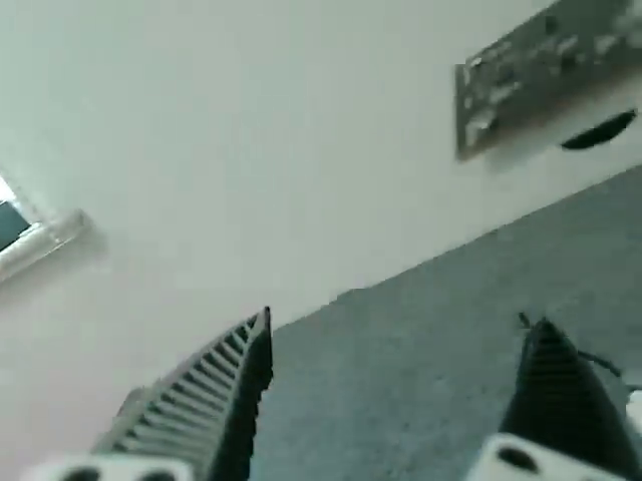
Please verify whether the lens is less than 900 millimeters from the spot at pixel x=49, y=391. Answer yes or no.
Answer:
yes
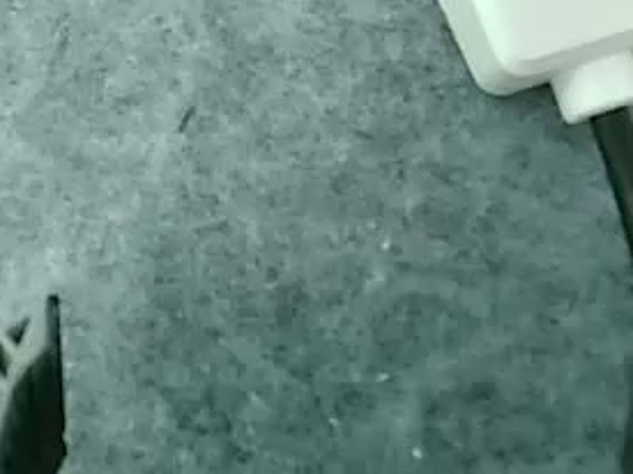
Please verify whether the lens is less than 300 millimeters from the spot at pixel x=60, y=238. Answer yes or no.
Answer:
yes
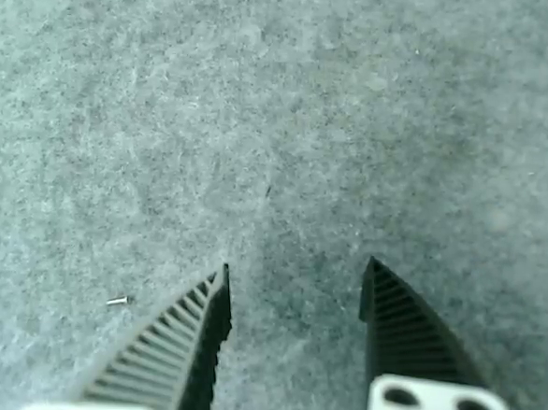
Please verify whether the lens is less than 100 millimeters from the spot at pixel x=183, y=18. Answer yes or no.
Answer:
no
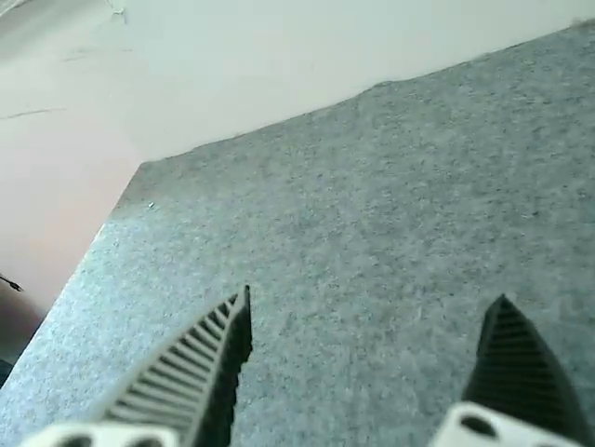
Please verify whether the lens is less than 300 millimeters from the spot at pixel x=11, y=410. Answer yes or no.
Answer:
no
